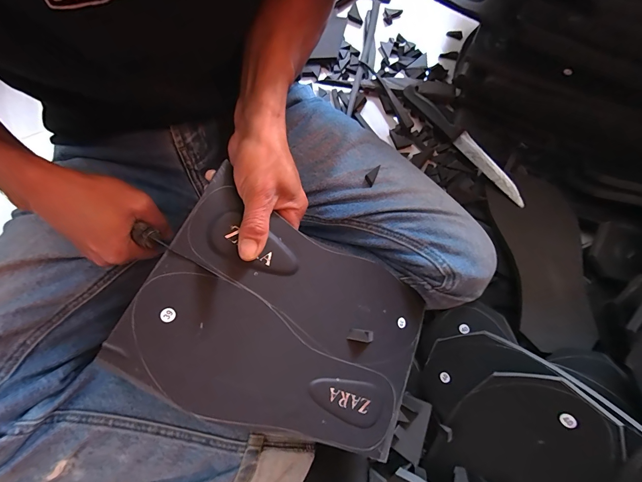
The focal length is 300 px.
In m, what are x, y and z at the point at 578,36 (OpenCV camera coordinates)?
(0.317, -0.251, 0.375)

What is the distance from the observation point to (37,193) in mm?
246

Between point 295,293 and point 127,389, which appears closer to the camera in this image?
point 295,293

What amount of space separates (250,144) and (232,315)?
14.2 cm

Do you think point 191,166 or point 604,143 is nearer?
point 191,166

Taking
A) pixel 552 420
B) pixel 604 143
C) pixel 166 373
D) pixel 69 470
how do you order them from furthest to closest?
pixel 604 143 → pixel 69 470 → pixel 552 420 → pixel 166 373

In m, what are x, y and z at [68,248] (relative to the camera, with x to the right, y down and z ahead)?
(-0.256, 0.007, 0.309)

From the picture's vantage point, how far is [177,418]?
0.315 meters

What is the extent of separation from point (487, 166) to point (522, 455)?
13.93 inches

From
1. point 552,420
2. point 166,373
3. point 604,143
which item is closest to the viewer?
point 166,373

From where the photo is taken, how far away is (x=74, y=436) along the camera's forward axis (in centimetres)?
28.3

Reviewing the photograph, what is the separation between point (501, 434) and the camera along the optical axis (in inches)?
11.22

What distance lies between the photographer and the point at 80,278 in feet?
1.013

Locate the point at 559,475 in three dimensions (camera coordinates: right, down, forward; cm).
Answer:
(19.5, 19.1, 24.9)

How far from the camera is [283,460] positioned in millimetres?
326

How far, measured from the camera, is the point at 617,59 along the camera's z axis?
37.5 cm

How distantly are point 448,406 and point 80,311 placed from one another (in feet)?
1.303

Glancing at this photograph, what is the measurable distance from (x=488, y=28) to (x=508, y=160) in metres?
0.189

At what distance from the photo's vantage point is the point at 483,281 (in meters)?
0.320

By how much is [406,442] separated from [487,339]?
140mm

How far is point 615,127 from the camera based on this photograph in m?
0.397

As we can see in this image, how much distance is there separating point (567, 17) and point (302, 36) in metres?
0.328

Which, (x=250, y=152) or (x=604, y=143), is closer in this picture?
(x=250, y=152)
